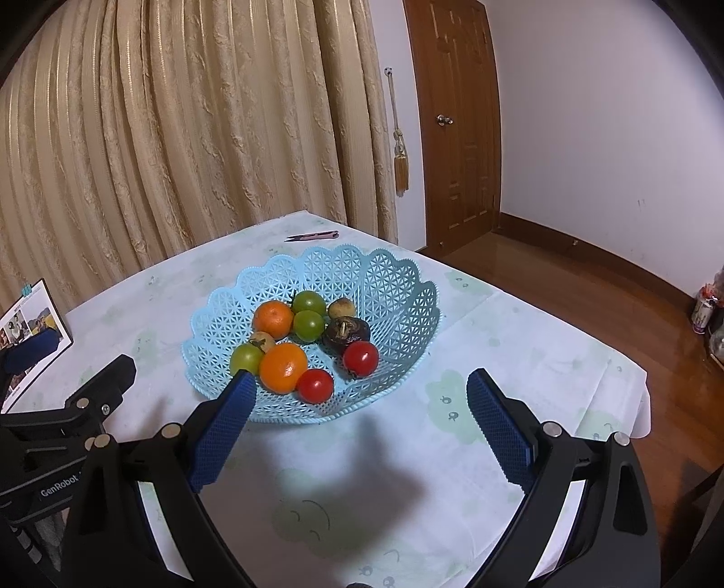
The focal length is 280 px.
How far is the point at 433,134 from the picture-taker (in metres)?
1.404

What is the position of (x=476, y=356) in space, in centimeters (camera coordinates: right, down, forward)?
(10.2, 5.2, 22.1)

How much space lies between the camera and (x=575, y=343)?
0.682ft

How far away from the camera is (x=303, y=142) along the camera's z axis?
36.29 inches

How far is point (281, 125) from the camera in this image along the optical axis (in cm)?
84.7

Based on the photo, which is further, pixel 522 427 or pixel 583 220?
pixel 583 220

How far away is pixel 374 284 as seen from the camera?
0.285m

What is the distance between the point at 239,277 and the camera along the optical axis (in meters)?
0.278

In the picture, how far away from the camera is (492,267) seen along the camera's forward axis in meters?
1.823

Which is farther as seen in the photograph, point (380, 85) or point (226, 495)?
point (380, 85)

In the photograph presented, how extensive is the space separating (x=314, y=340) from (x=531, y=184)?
7.885ft

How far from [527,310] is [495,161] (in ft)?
7.312

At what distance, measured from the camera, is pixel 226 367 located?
21.2 centimetres

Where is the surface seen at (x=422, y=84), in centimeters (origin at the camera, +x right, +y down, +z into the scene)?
(36.5, -119.8, 120.4)

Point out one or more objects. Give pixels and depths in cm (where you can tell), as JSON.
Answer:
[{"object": "plain white wall", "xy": [611, 113]}, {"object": "dark purple mangosteen", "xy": [346, 334], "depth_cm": 23.0}, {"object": "brown wooden door", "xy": [457, 122], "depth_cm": 148.6}, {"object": "pale blue lattice basket", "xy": [398, 290], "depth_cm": 26.3}]

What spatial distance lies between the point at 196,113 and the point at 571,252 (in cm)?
259.3

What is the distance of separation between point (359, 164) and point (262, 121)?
422mm

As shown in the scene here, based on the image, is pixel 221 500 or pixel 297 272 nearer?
pixel 221 500
